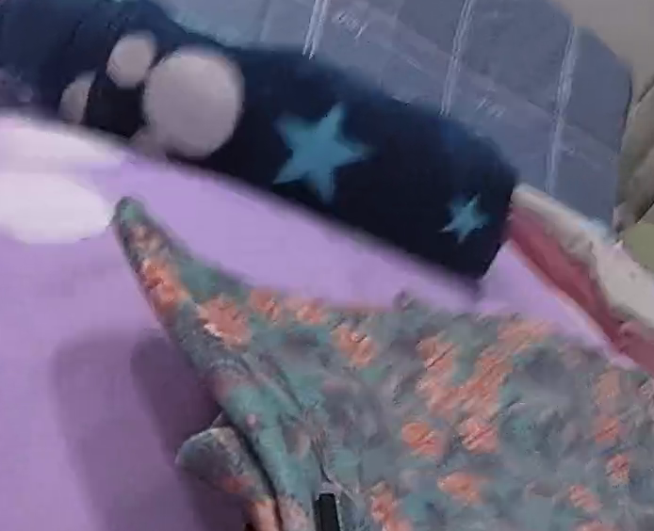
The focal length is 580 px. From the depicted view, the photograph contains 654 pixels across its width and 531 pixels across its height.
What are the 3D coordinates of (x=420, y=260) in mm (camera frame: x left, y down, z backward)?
(-59, -4, -365)

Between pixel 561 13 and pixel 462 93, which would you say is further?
pixel 561 13

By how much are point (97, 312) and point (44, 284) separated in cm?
2.3

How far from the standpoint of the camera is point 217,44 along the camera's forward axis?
1.105ft

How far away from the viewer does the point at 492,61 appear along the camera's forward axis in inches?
43.97

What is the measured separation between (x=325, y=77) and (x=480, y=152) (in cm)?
10.6

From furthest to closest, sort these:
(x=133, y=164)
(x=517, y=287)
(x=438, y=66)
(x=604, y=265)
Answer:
1. (x=438, y=66)
2. (x=604, y=265)
3. (x=517, y=287)
4. (x=133, y=164)

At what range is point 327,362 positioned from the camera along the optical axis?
0.708 ft

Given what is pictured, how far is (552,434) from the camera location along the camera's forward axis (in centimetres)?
26.0

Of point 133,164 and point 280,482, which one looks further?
point 133,164

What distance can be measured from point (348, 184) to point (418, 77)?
0.744 meters

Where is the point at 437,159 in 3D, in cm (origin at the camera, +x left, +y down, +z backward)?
(-6.7, -6.5, -34.5)

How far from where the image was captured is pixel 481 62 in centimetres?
110.3

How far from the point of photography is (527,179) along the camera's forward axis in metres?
1.166

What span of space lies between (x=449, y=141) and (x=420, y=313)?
0.422 ft

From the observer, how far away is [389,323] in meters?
0.258

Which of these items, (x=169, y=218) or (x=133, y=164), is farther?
(x=133, y=164)

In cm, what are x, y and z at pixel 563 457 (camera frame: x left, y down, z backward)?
(-11.6, 8.9, -25.4)

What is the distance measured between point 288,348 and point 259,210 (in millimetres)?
134

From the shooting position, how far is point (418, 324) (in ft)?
0.875

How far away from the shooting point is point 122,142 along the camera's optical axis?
34.7 cm

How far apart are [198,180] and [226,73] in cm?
6.8

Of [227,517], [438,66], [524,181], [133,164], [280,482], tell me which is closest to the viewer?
[280,482]
